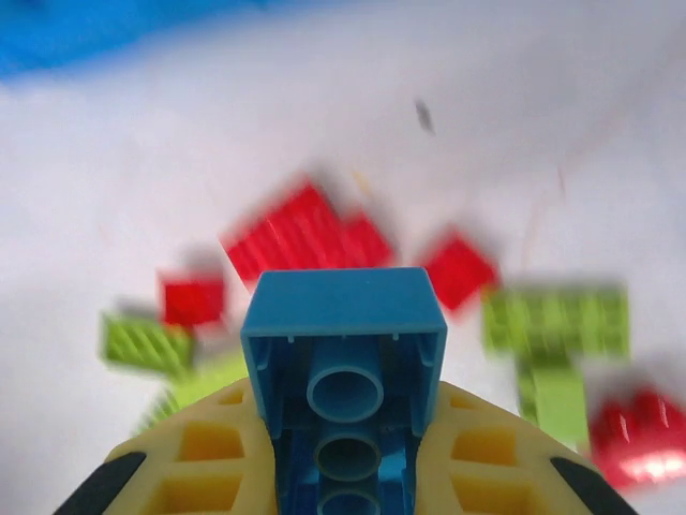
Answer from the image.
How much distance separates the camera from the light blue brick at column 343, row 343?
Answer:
0.07 meters
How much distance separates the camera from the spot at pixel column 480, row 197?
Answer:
0.22 meters
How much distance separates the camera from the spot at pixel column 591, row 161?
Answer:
0.20 meters
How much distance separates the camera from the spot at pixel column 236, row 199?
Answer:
0.26 meters
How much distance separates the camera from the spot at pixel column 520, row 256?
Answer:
0.21 meters
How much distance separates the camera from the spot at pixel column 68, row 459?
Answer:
0.29 meters
